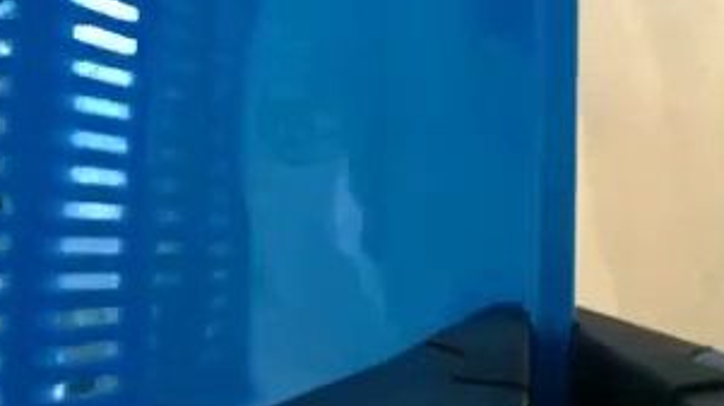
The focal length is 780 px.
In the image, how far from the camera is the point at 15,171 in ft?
0.61

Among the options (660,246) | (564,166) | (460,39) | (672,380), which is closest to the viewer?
(672,380)

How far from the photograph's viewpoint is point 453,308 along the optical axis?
0.18 m

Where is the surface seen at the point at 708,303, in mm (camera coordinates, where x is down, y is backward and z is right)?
(51, -374, 176)

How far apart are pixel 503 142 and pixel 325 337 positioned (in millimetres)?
63

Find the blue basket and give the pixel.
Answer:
(542, 289)

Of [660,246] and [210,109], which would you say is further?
[660,246]

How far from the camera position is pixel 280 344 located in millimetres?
193

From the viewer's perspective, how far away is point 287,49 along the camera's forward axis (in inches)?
7.83

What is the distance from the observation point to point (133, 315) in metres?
0.20

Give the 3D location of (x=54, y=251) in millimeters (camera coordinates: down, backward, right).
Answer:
(11, -191, -70)

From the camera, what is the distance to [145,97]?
0.687 feet

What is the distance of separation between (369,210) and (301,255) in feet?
0.07

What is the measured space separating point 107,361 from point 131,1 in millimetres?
91

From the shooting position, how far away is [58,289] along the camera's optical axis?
0.625ft

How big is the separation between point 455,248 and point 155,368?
0.264ft

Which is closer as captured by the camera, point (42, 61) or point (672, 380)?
point (672, 380)

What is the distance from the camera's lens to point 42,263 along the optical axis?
0.619 ft
